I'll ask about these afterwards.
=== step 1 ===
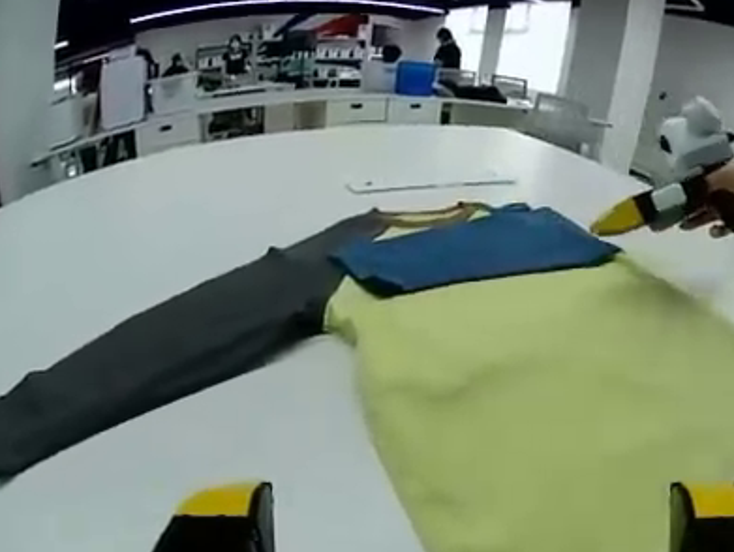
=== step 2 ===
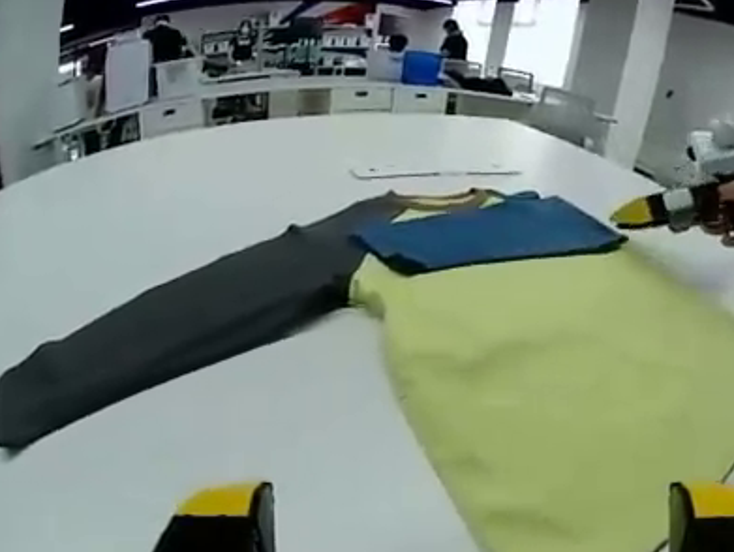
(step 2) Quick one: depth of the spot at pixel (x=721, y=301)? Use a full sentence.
Looking through the camera, the spot at pixel (x=721, y=301) is about 305 mm away.
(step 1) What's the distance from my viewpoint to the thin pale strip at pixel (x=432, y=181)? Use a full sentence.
The distance from the camera to the thin pale strip at pixel (x=432, y=181) is 601 mm.
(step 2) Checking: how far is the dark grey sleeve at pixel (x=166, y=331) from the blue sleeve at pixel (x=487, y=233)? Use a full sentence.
The dark grey sleeve at pixel (x=166, y=331) and the blue sleeve at pixel (x=487, y=233) sit about 303 mm from each other.
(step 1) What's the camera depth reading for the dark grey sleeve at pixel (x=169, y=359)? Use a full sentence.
Along the camera's viewing axis, the dark grey sleeve at pixel (x=169, y=359) is 244 mm out.
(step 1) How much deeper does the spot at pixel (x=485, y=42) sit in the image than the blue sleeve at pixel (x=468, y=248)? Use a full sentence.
Depth-wise, the spot at pixel (x=485, y=42) exceeds the blue sleeve at pixel (x=468, y=248) by 5331 mm.
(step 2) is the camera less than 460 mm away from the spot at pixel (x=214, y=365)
Yes
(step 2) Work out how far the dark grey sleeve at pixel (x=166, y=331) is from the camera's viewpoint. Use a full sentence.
Measured from the camera, the dark grey sleeve at pixel (x=166, y=331) is 251 mm away.
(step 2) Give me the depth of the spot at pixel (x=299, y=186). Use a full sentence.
From where the picture was taken, the spot at pixel (x=299, y=186) is about 520 mm away.
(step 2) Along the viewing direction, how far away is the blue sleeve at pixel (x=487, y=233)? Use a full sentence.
The blue sleeve at pixel (x=487, y=233) sits 383 mm from the camera.
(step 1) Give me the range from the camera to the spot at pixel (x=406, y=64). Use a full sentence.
Along the camera's viewing axis, the spot at pixel (x=406, y=64) is 2470 mm out.
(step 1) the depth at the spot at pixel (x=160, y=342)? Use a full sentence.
Looking through the camera, the spot at pixel (x=160, y=342) is about 258 mm away.
